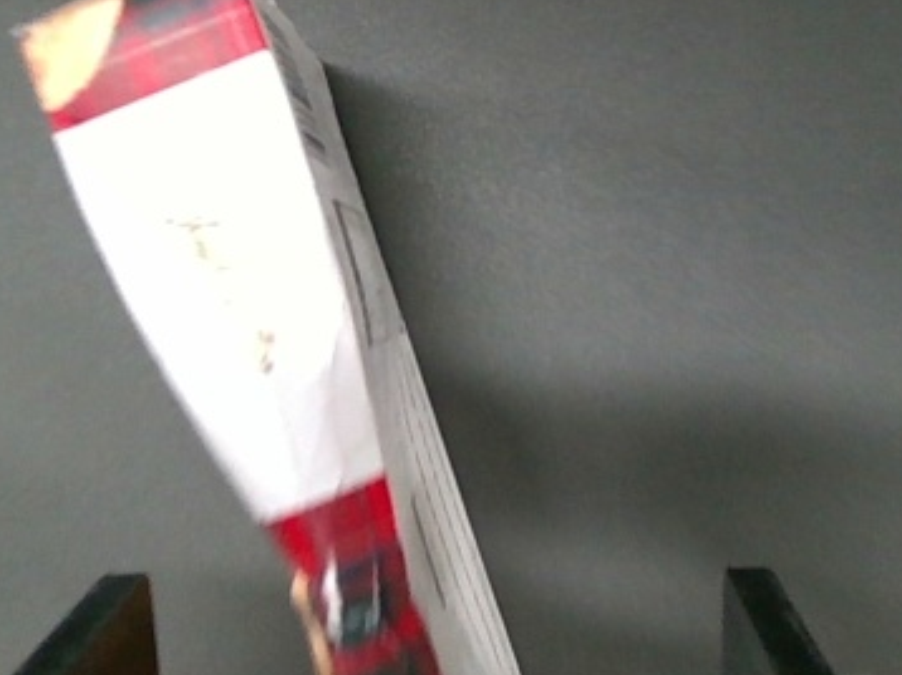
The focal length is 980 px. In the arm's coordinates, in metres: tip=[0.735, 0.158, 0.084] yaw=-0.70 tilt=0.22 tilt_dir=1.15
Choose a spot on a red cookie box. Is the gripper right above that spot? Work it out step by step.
Red cookie box: at (258, 328)
Where the gripper would land: (430, 575)
Offset right in the image ≈ -0.025 m
Offset up in the image ≈ 0.042 m
Image right, in the arm's axes = (cos(yaw), sin(yaw)) = (cos(-0.70), sin(-0.70)) = (0.765, -0.644)
Image up, in the arm's axes = (-sin(yaw), cos(yaw)) = (0.644, 0.765)
Move = offset right * image right + offset up * image up = -0.025 * (0.765, -0.644) + 0.042 * (0.644, 0.765) = (0.008, 0.048) m
Target = tip + move = (0.735, 0.158) + (0.008, 0.048) = (0.743, 0.206) m
Length of the move = sqrt(0.008^2 + 0.048^2) = 0.049 m
Lined up (within 0.02 m)? 0.049 >= 0.02, so no
